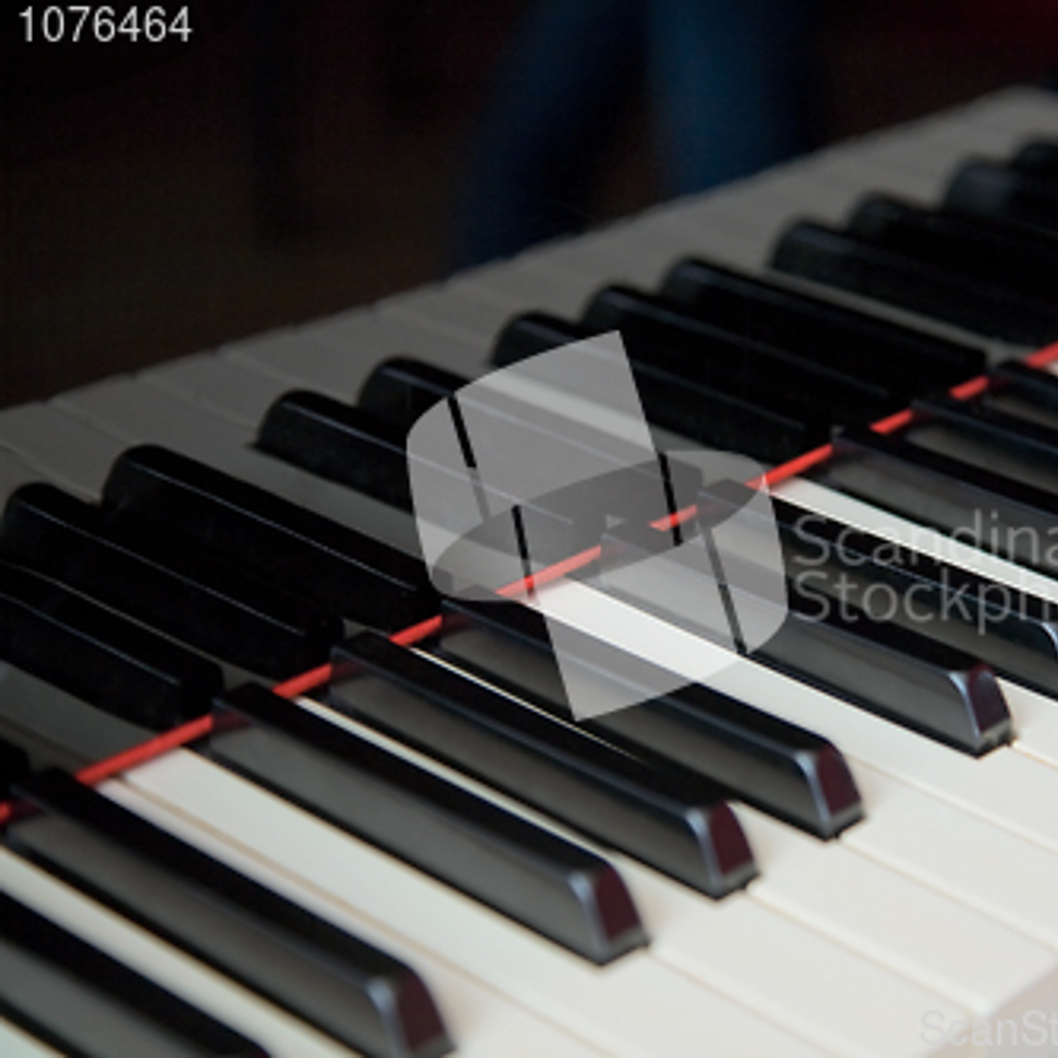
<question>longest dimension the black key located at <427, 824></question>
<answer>About 0.084 m.</answer>
